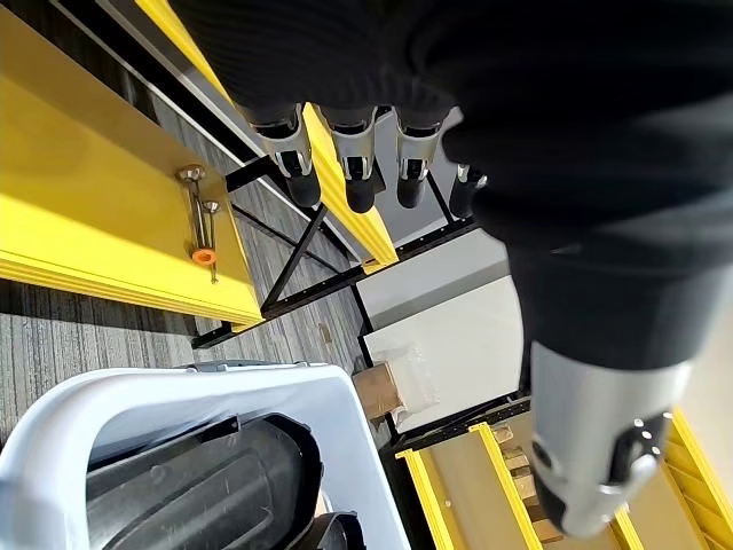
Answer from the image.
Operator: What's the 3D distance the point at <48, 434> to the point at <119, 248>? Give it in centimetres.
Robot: about 47.7 centimetres
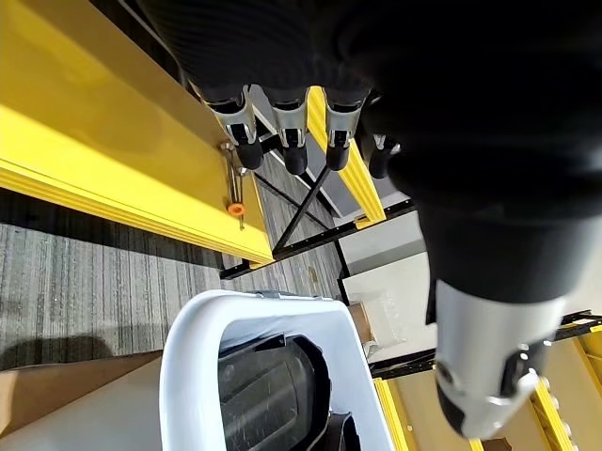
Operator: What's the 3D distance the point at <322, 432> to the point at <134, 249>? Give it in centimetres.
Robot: about 55.8 centimetres
